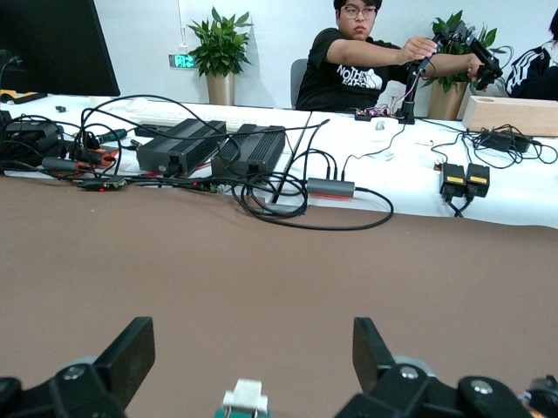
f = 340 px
- Estimate how far point column 216, row 340 lies from the switch @ column 245, row 399 in the physical scene.
a: 17.1 inches
b: 8.4 inches
c: 4.2 inches
d: 2.1 inches
- c
- How far is point column 253, row 246 from point column 385, row 172?
a: 16.5 inches
b: 4.8 inches
c: 8.9 inches
- a
- From the camera, how far is point column 107, row 336?
a: 22.6 inches
b: 10.2 inches
c: 33.7 inches
d: 15.2 inches
- d
- What depth does the camera see the switch @ column 245, row 399 at?
a: 11.4 inches
b: 2.7 inches
c: 5.5 inches
d: 1.3 inches
- a
- is point column 301, row 294 nearer to camera compared to point column 216, row 340
a: No
b: Yes
- a
- How far apart, point to point, are point column 301, row 294 and point column 296, row 122?
a: 21.0 inches
b: 31.2 inches
- b
- Give me the range from the camera to point column 296, row 122.
a: 21.6 inches
b: 44.3 inches
- b
- Point column 385, row 172 or point column 514, row 340: which one is nearer the camera?
a: point column 385, row 172
b: point column 514, row 340
- b
